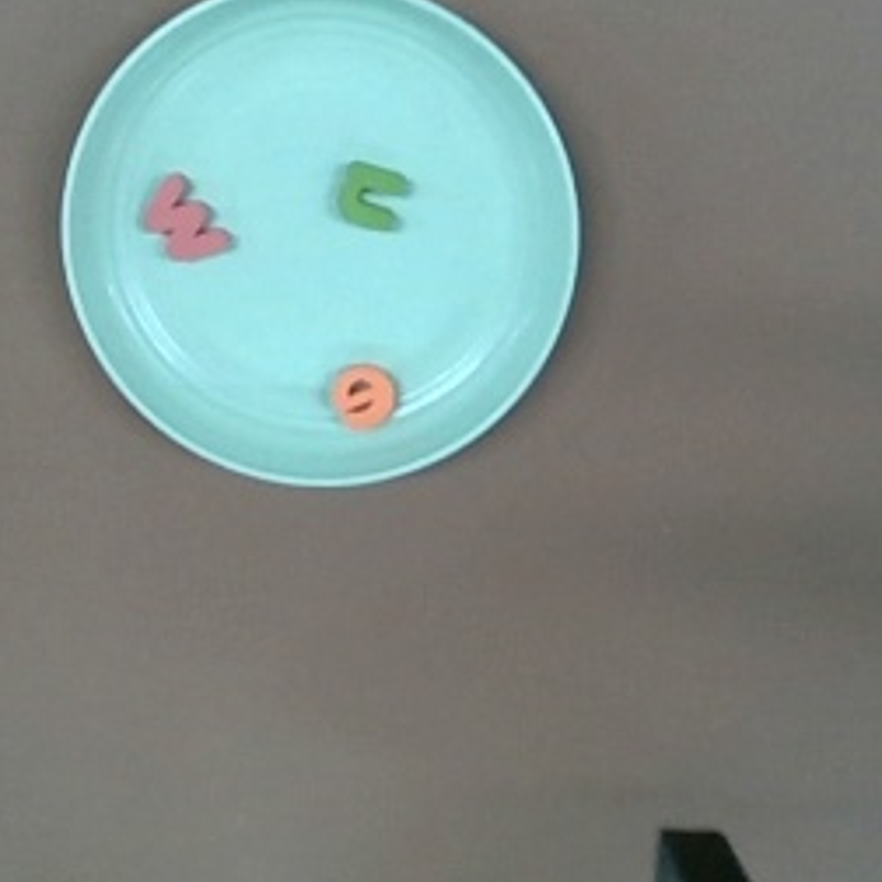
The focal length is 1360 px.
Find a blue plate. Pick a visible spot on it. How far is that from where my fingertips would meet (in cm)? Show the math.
Where the fingertips would meet: pixel (269, 859), depth ≈ 16.4 cm
Blue plate: pixel (292, 89), depth ≈ 52.5 cm
Forward = object depth − fingertip depth = 52.5 − 16.4 = 36.1 cm
Right of the fingertips ≈ -1.5 cm
Down from the fingertips ≈ -16.7 cm
Distance = √(forward² + right² + down²) = √(36.1² + (-1.5)² + (-16.7)²) = 39.8 cm
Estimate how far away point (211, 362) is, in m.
0.558
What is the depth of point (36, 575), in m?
0.595
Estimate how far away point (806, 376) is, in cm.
55.4
